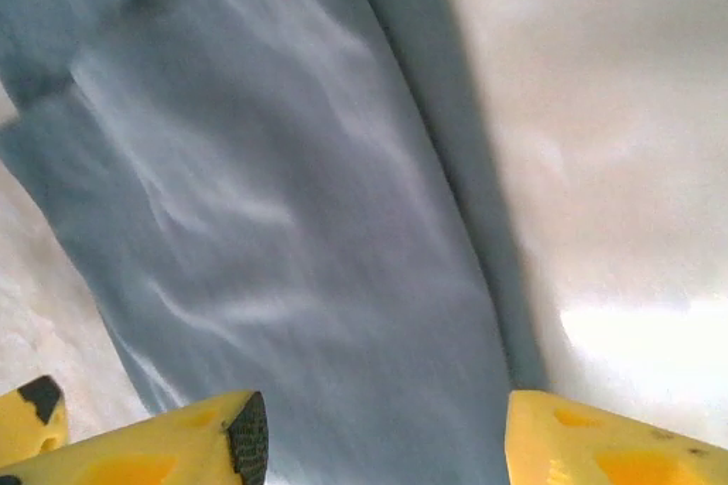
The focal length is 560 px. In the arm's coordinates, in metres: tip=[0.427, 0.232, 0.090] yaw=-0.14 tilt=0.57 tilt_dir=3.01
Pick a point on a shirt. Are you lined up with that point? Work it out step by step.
Shirt: pixel (284, 231)
Spot straight below the gripper: (538, 230)
Offset right in the image: about -0.075 m
Offset up in the image: about -0.013 m
Image right, in the arm's axes = (cos(yaw), sin(yaw)) = (cos(-0.14), sin(-0.14)) = (0.990, -0.140)
Image up, in the arm's axes = (-sin(yaw), cos(yaw)) = (0.140, 0.990)
Move = offset right * image right + offset up * image up = -0.075 * (0.990, -0.140) + (-0.013) * (0.140, 0.990) = (-0.076, -0.002) m
Target = tip + move = (0.427, 0.232) + (-0.076, -0.002) = (0.351, 0.230) m
Length of the move = sqrt((-0.076)^2 + (-0.002)^2) = 0.076 m
Lined up (within 0.02 m)? 0.076 >= 0.02, so no
